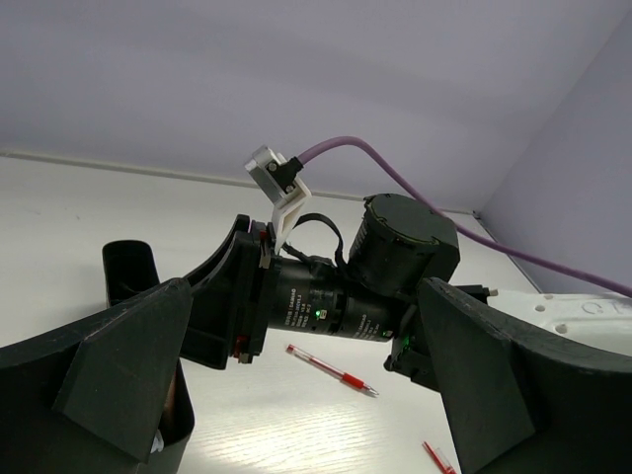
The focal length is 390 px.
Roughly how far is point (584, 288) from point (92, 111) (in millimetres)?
1028

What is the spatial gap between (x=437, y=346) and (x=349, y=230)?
2.179 ft

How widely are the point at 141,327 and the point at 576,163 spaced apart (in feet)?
3.32

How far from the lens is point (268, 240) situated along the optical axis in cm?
26.9

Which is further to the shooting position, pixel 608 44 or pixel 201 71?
pixel 608 44

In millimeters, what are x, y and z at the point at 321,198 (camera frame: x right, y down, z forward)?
(6, -96, 848)

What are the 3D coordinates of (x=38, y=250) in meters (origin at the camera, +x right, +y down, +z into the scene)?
(-0.370, 0.010, 0.503)

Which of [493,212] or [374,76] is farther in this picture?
[493,212]

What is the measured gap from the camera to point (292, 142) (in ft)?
2.58

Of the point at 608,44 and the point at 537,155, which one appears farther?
the point at 537,155

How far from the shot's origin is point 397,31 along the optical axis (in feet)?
2.27

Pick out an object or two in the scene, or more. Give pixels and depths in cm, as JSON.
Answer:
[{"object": "pen", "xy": [329, 368], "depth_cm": 52.2}, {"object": "box", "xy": [129, 272], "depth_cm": 44.2}, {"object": "table", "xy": [99, 197], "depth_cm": 61.2}]

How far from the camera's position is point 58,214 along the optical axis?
55.8 centimetres

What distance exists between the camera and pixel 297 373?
50.1cm

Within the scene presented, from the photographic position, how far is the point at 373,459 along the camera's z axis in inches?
17.75

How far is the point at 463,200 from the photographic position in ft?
3.46

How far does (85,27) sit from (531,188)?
98.4 centimetres

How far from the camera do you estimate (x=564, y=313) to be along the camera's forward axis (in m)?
0.28
